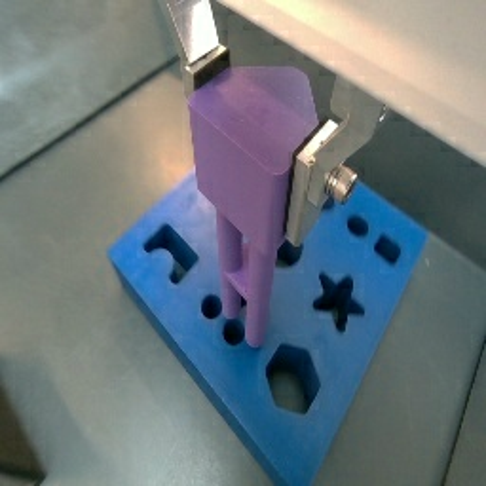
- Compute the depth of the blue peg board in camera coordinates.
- Approx. 0.270 metres.
